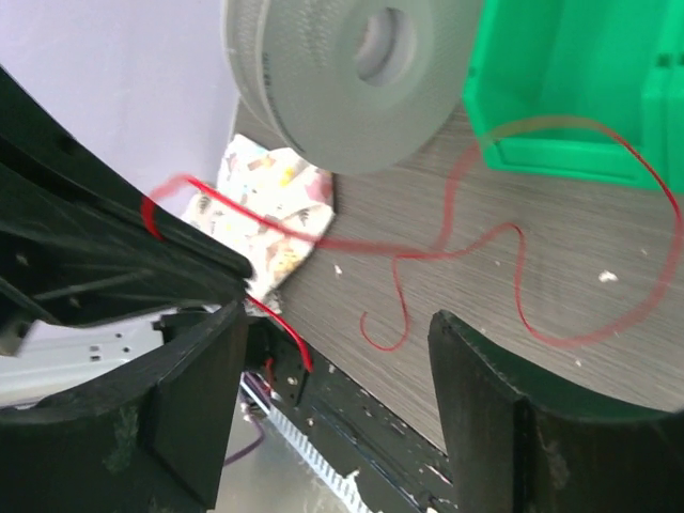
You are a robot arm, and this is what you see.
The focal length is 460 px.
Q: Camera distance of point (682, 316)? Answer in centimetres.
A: 27.6cm.
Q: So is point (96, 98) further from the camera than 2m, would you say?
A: Nope.
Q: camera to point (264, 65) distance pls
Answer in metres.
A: 0.294m.
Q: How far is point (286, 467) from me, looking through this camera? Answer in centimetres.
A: 57.2cm.
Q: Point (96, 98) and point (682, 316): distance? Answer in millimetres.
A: 743mm.
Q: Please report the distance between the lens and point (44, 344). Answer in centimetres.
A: 44.5cm.
